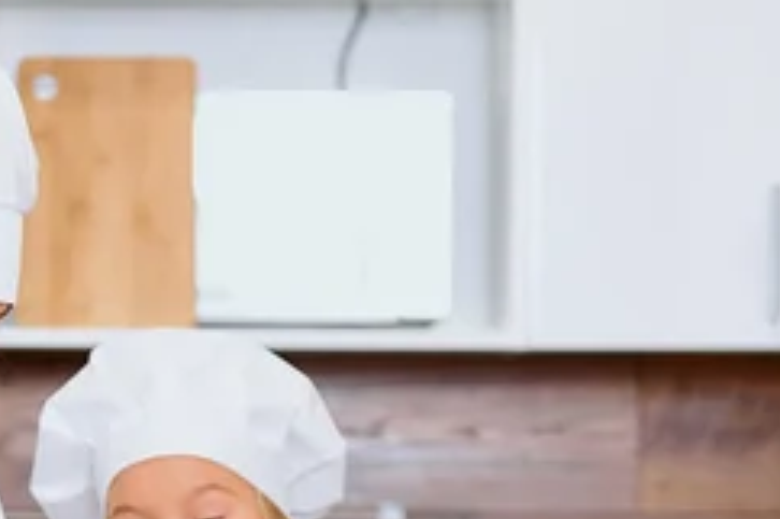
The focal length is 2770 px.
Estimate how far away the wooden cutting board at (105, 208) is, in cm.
329.7
